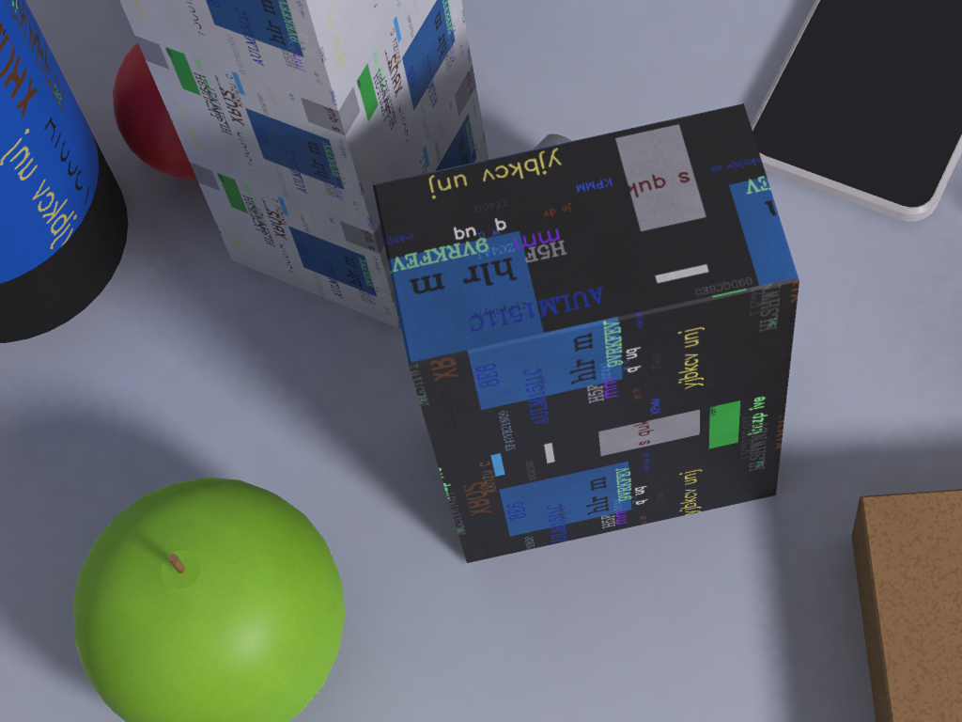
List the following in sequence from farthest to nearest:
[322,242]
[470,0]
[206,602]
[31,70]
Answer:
[470,0] > [322,242] > [31,70] > [206,602]

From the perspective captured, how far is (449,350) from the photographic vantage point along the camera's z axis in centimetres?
50.4

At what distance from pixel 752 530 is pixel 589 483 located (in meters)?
0.069

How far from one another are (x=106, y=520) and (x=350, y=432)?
3.50 inches

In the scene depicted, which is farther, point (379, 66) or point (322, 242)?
point (322, 242)

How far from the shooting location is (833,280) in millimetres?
670

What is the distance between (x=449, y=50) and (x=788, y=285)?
0.548 feet

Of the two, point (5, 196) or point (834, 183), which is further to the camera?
point (834, 183)

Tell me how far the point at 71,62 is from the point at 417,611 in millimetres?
268

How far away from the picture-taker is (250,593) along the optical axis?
1.841 ft

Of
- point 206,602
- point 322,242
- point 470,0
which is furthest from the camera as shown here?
point 470,0

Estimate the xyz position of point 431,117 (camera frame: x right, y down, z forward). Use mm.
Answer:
(-16, -80, 626)

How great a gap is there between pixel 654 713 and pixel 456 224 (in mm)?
184

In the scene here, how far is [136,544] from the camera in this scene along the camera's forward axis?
1.868 ft

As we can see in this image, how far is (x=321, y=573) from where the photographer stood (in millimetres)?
581

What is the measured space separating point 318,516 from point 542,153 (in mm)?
179

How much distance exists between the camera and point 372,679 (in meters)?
0.622

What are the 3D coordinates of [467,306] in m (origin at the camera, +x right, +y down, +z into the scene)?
(-0.004, -0.014, 0.509)

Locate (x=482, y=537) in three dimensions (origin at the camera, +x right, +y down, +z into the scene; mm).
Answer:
(0, 57, 618)

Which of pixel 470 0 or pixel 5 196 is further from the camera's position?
pixel 470 0

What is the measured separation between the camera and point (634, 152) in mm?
525

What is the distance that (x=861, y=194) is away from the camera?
0.676 meters

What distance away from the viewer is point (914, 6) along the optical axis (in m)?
0.709
